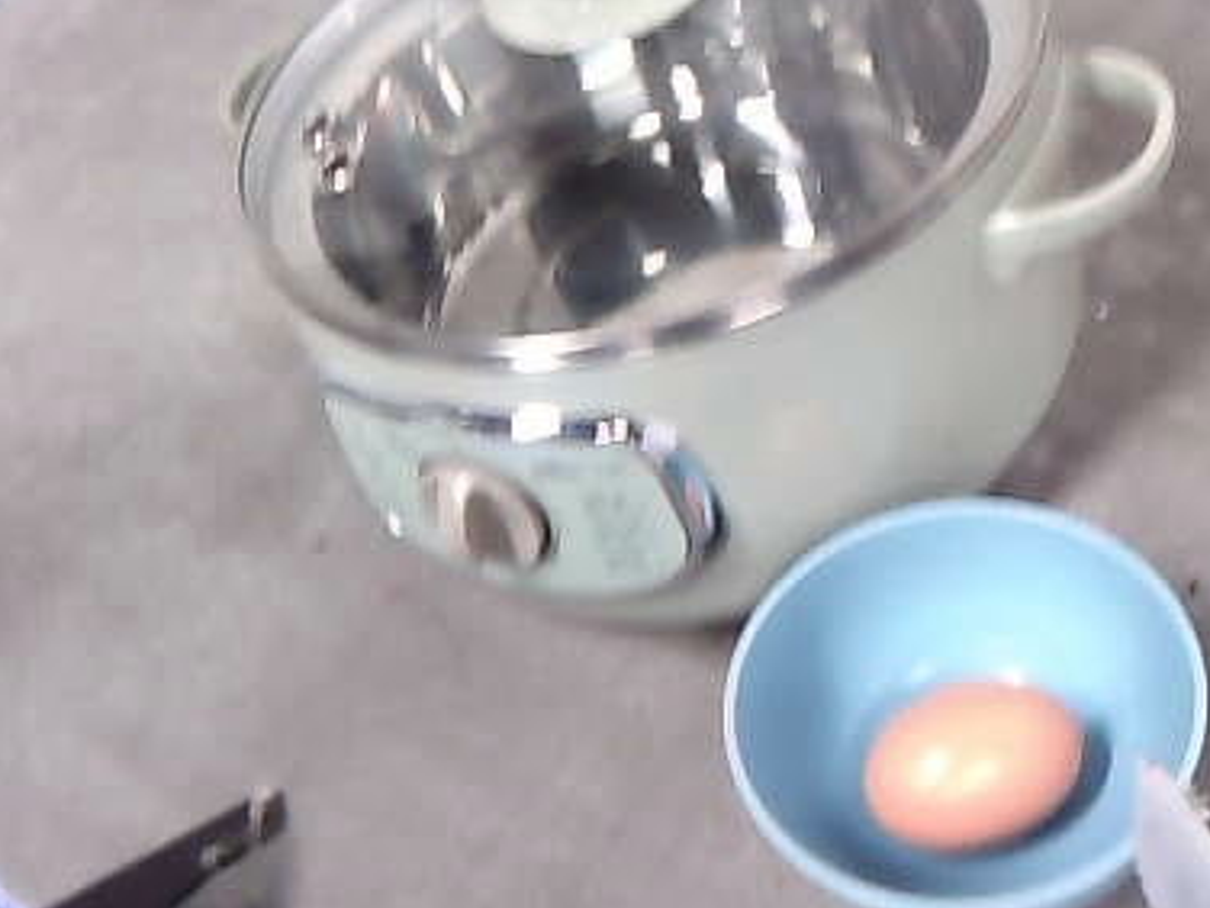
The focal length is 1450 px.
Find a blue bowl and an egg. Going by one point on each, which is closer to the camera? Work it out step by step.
Blue bowl: at (938, 594), depth: about 41.1 cm
Egg: at (973, 764), depth: about 37.1 cm
Depths: 37.1 < 41.1
Answer: egg
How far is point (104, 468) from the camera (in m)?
0.57
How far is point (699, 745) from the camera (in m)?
0.44
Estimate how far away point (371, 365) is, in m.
0.38
